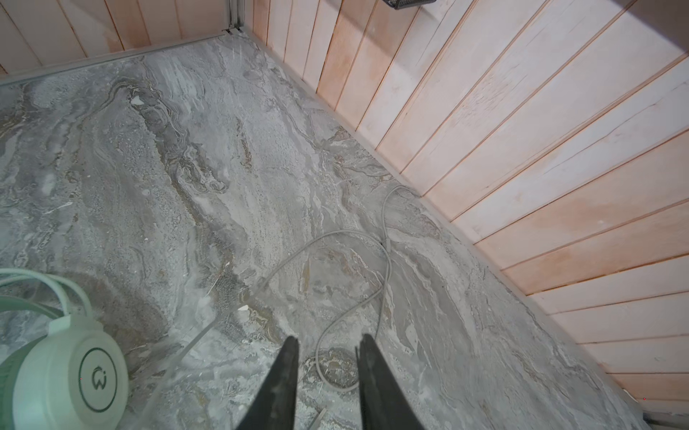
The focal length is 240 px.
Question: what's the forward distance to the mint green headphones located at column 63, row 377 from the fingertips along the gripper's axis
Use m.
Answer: about 0.051 m

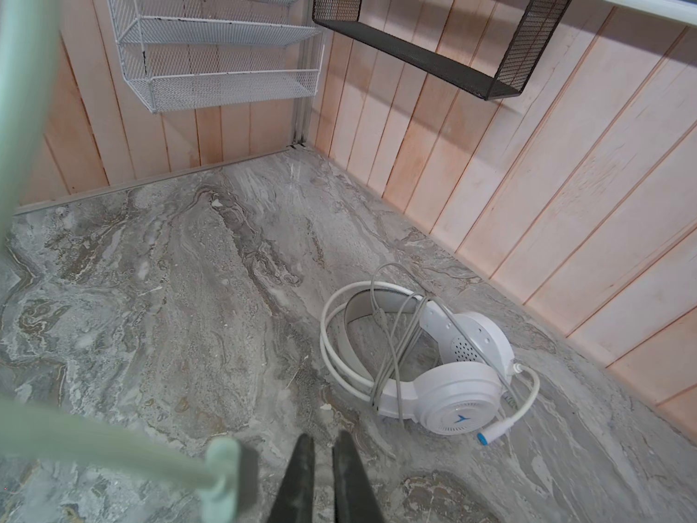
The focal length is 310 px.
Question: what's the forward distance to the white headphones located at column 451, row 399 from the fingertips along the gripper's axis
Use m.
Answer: about 0.153 m

